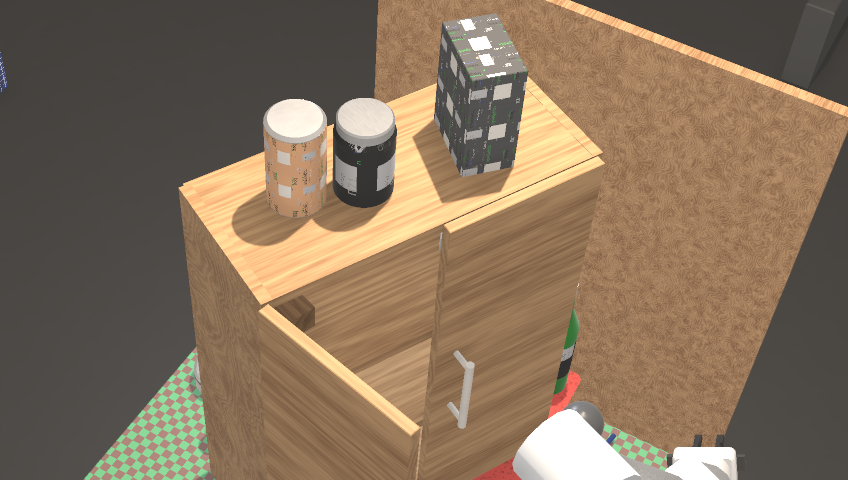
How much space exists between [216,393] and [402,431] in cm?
47.8

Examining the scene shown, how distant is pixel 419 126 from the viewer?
62.52 inches

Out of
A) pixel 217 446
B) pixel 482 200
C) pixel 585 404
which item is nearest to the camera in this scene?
pixel 482 200

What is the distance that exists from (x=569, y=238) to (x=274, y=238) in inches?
14.94

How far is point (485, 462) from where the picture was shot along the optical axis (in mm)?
1942

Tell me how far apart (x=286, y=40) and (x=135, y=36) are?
0.400 metres

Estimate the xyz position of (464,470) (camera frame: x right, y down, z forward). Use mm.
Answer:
(57, 325, 1920)

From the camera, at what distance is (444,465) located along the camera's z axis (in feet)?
6.142

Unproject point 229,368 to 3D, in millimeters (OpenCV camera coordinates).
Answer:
(-231, 153, 1617)

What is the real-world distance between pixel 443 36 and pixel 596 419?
71.5 cm

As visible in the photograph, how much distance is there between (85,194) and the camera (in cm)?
323.4

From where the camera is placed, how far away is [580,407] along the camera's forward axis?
77.75 inches

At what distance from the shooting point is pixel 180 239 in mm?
3159

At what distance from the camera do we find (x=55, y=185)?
3.248 m

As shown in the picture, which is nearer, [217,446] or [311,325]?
[311,325]

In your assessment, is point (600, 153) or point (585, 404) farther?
point (585, 404)

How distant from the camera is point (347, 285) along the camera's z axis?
5.483 feet

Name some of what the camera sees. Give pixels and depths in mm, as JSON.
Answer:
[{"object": "can", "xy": [295, 157], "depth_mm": 1407}]
